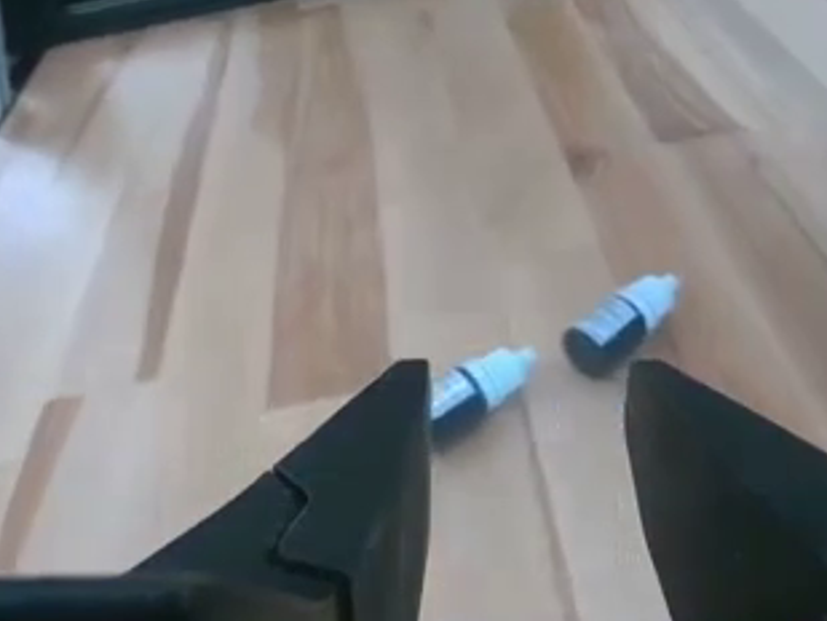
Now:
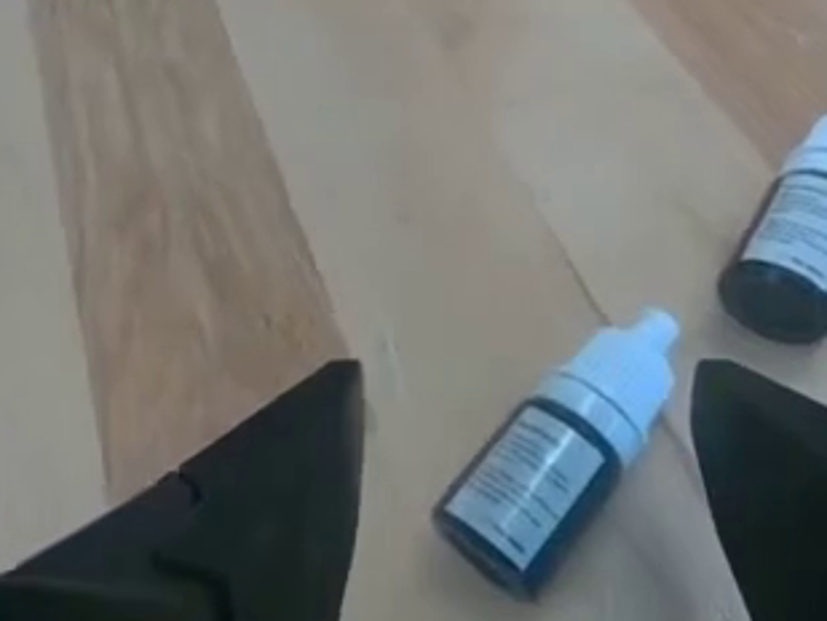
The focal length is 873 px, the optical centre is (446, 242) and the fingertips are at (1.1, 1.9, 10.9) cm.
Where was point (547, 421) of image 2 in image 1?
[458, 375]
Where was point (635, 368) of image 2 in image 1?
[506, 366]
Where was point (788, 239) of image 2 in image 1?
[592, 321]
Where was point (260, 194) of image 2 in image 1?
[372, 283]
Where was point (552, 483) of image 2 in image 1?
[451, 397]
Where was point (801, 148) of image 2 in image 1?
[623, 288]
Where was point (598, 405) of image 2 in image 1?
[482, 375]
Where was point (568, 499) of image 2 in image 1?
[452, 404]
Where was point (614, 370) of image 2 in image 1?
[496, 364]
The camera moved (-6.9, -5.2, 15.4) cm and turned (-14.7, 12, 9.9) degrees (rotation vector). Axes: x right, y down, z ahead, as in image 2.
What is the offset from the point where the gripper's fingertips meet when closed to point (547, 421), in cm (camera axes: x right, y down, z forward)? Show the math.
Same point in image 1: (458, 375)
Lens distortion: small
Without the rotation = (458, 375) rotated by (14.7, -12, -9.9) degrees = (277, 162)
Shift in x = 277 − 547 = -270 px
Pixels from centre = 277 − 446 = -169 px
Depth = (focal length × move right − pixels from centre × move ahead) / shift = (873 × (-6.9) − (-169) × 15.4) / (-270) = (-6023.7 − (-2602.6)) / (-270) = -3421.1 / (-270) = 12.7 cm
Right of the camera = (x − centre x) × depth / focal length = (547 − 446) × 12.7 / 873 = 1.5 cm
Down from the camera = (y − centre y) × depth / focal length = (421 − 242) × 12.7 / 873 = 2.6 cm
From the fingertips = (right, down, depth) − fingertips = (1.5, 2.6, 12.7) − (1.1, 1.9, 10.9) = (0.4, 0.7, 1.8) cm
Between the fingers? maybe
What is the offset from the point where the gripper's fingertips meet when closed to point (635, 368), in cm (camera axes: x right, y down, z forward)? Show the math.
Same point in image 1: (506, 366)
Lens distortion: small
Without the rotation = (506, 366) rotated by (14.7, -12, -9.9) degrees = (323, 145)
Shift in x = 323 − 635 = -312 px
Pixels from centre = 323 − 446 = -123 px
Depth = (focal length × move right − pixels from centre × move ahead) / shift = (873 × (-6.9) − (-123) × 15.4) / (-312) = (-6023.7 − (-1894.2)) / (-312) = -4129.5 / (-312) = 13.2 cm
Right of the camera = (x − centre x) × depth / focal length = (635 − 446) × 13.2 / 873 = 2.9 cm
Down from the camera = (y − centre y) × depth / focal length = (368 − 242) × 13.2 / 873 = 1.9 cm
From the fingertips = (right, down, depth) − fingertips = (2.9, 1.9, 13.2) − (1.1, 1.9, 10.9) = (1.8, 0.0, 2.3) cm
Between the fingers? no
